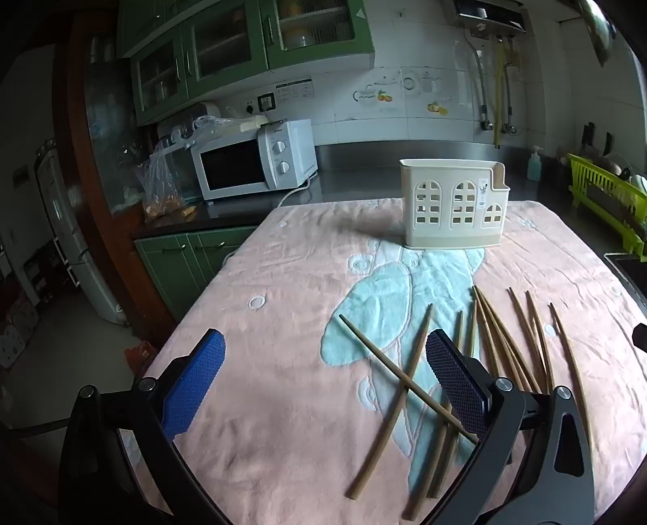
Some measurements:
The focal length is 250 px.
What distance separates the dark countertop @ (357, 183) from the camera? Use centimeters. Approximately 84.7 cm.
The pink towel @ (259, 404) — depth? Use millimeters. 209 mm.
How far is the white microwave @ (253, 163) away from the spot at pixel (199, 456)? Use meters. About 0.868 m.
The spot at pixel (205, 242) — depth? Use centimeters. It's 83.2 cm away.
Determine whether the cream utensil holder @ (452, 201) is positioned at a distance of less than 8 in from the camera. No.
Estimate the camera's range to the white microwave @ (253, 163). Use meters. Somewhere near 0.824 m.
